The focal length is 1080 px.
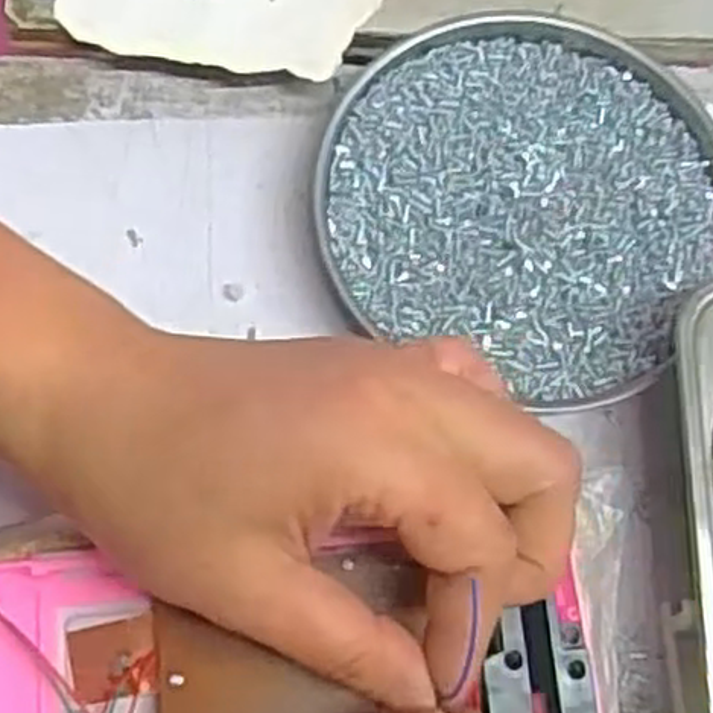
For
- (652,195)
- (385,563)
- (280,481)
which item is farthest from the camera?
(652,195)

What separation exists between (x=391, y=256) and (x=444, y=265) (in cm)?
1.8

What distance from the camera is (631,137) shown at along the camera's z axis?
36.7cm

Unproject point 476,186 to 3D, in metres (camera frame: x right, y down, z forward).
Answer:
(0.040, -0.057, 0.363)

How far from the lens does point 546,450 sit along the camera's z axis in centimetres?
25.5

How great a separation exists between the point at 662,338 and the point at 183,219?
160 mm

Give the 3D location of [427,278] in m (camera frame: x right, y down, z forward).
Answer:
(0.023, -0.026, 0.354)

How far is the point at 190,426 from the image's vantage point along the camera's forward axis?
0.238 meters

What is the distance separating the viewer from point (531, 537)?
0.259 metres

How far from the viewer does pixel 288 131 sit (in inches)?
14.69

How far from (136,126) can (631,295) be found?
176 mm

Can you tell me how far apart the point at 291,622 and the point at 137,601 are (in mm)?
66

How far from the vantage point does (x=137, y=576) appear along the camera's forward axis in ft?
0.824

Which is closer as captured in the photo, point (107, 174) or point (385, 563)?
point (385, 563)

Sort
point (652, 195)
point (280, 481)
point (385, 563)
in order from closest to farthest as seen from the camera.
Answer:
point (280, 481) → point (385, 563) → point (652, 195)

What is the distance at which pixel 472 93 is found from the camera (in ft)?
1.205

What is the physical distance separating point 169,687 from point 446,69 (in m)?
0.217

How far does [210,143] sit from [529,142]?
0.109 m

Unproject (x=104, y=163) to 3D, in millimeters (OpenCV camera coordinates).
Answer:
(-86, -66, 363)

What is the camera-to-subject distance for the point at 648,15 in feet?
1.262

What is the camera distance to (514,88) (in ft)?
1.214

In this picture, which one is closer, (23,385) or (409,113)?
(23,385)

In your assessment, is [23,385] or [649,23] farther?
[649,23]
